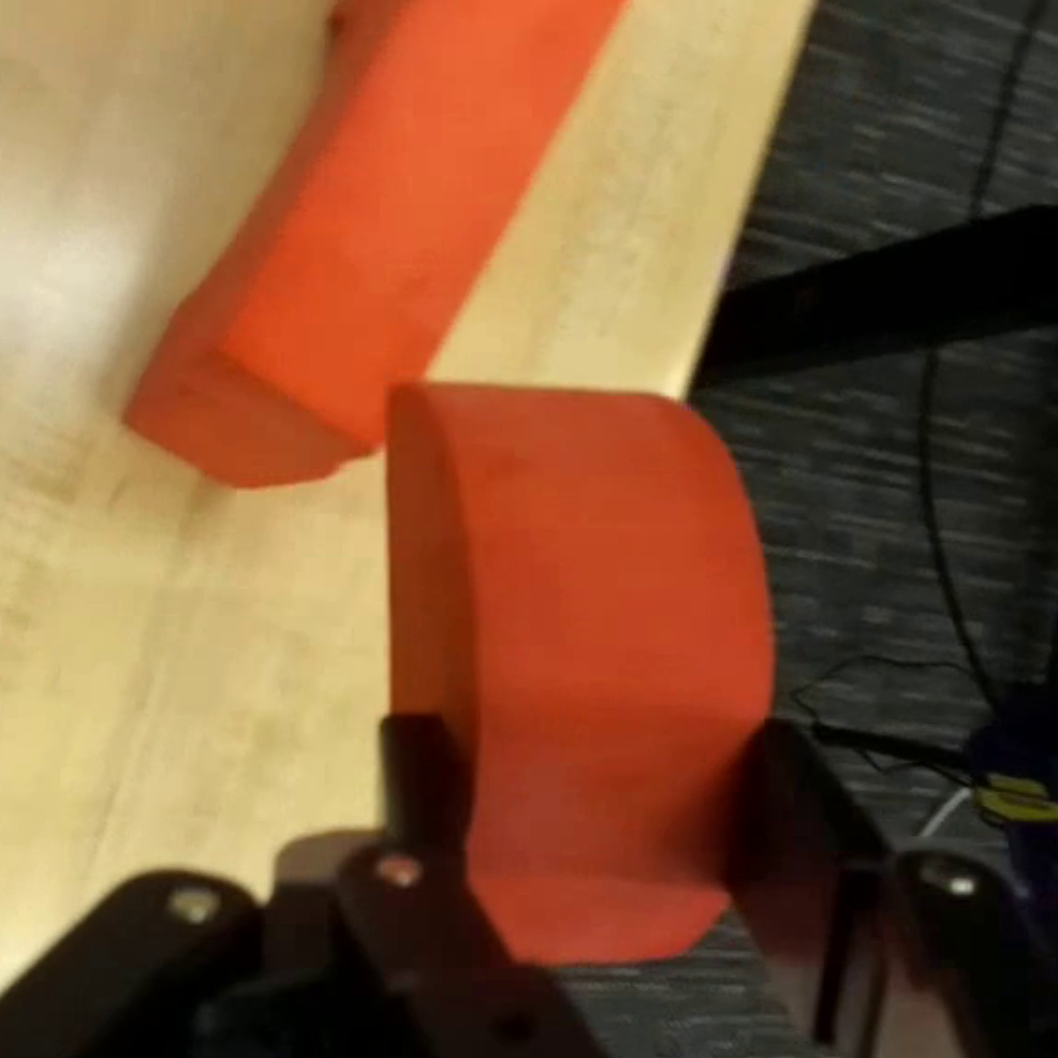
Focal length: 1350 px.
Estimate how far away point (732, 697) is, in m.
0.157
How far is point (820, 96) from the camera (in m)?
1.616
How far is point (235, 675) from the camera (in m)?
0.359
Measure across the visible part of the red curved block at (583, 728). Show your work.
Real size ≈ 7.3 cm
Edges: (577, 394), (588, 962)
Apparent size = √((588 - 577)² + (962 - 394)²) = 568 px
